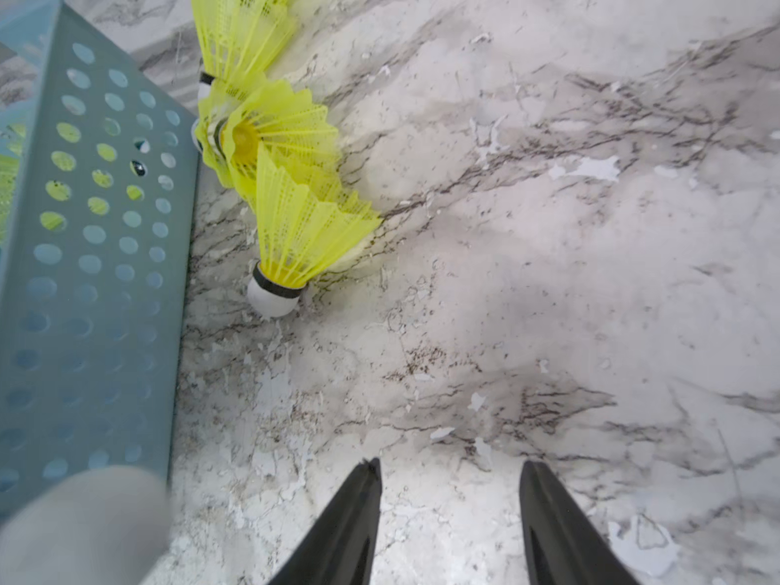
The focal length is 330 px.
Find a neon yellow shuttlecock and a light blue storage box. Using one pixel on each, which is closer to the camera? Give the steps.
Neon yellow shuttlecock: pixel (278, 118), depth ~ 17.4 cm
Light blue storage box: pixel (73, 306), depth ~ 15.3 cm
Compare the depths: 15.3 < 17.4
Closer to the camera: light blue storage box
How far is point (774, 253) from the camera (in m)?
0.138
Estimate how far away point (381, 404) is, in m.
0.171
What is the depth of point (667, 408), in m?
0.138
